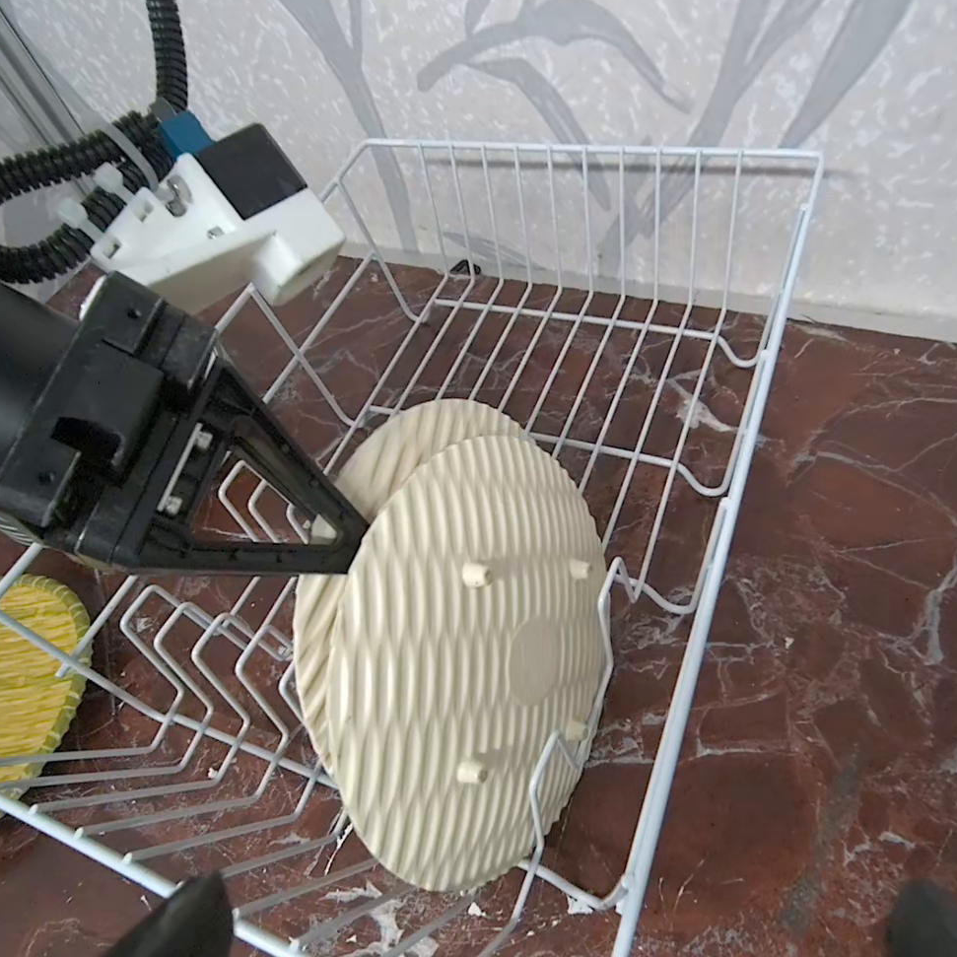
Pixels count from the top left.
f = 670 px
(1) right of the claw: the ribbed cream plate at column 477, row 668?
A. Yes B. No
Solution: B
(2) Determine if the end effector, advanced 0.07 meters along its pointing direction, would still be short of the ribbed cream plate at column 477, row 668.
A. Yes B. No
Solution: A
